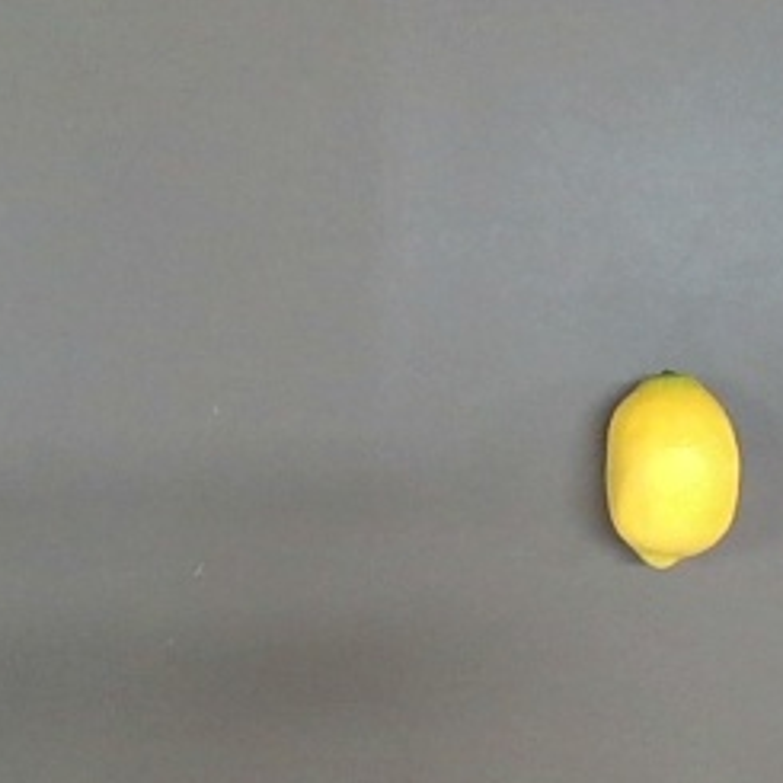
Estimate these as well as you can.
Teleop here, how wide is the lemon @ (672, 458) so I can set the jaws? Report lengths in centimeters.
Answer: 6.0
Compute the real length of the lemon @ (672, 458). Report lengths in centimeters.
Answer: 8.9
